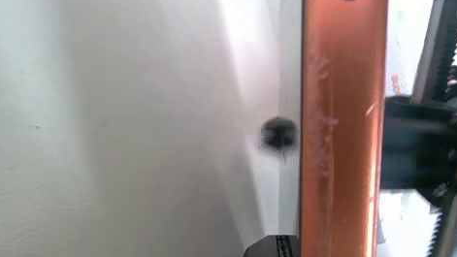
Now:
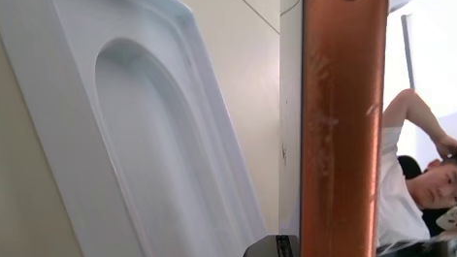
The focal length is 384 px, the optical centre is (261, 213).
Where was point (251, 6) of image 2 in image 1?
out of view
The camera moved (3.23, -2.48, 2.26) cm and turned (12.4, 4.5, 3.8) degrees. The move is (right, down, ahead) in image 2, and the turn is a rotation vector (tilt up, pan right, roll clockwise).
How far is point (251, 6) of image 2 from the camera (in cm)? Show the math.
Match in image 1: out of view, so can't triangulate
Estimated depth ≈ 40.2 cm
